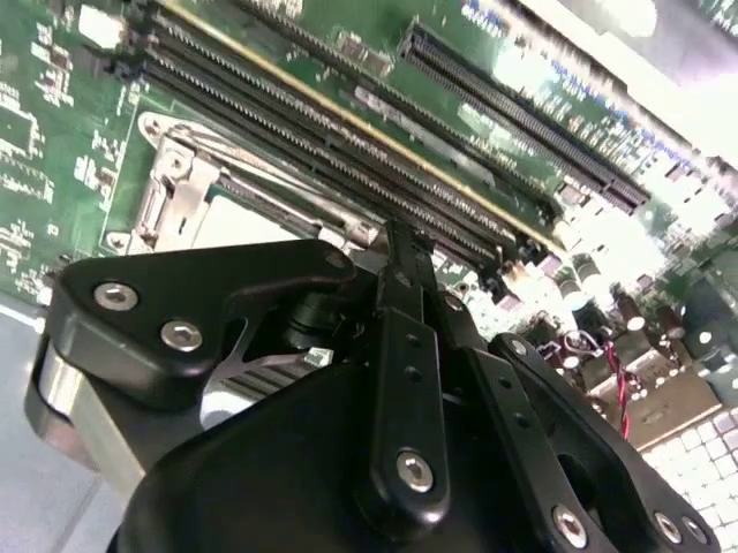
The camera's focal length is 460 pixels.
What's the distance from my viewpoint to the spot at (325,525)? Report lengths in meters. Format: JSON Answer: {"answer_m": 0.06}
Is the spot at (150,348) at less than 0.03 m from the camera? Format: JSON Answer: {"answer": false}
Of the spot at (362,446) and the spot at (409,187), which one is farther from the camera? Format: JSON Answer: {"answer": "spot at (409,187)"}
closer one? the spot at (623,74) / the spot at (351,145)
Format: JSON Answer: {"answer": "spot at (623,74)"}
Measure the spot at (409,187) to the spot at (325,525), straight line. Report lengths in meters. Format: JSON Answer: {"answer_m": 0.12}
